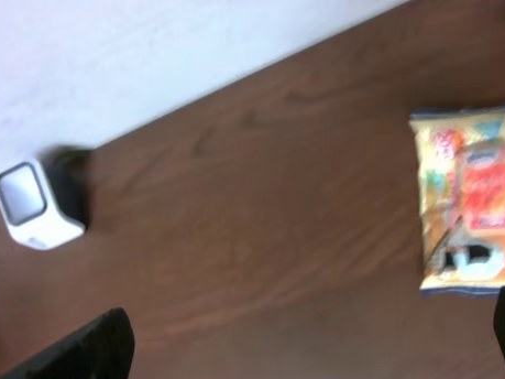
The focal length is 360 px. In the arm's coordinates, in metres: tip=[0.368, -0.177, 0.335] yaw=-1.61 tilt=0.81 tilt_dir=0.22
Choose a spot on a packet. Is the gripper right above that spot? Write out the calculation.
Packet: at (486, 253)
Going straight down, the gripper lands at: (381, 326)
Error right in the picture ≈ 0.112 m
Error up in the picture ≈ 0.068 m
Picture right, in the arm's axes = (cos(yaw), sin(yaw)) = (cos(-1.61), sin(-1.61)) = (-0.039, -0.999)
Picture up, in the arm's axes = (-sin(yaw), cos(yaw)) = (0.999, -0.039)
Move = error right × picture right + error up × picture up = 0.112 × (-0.039, -0.999) + 0.068 × (0.999, -0.039) = (0.064, -0.115) m
Target = tip + move = (0.368, -0.177) + (0.064, -0.115) = (0.432, -0.292) m
Distance to move = √(0.064² + (-0.115)²) = 0.132 m
Lined up (within 0.02 m)? 0.132 ≥ 0.02, so no
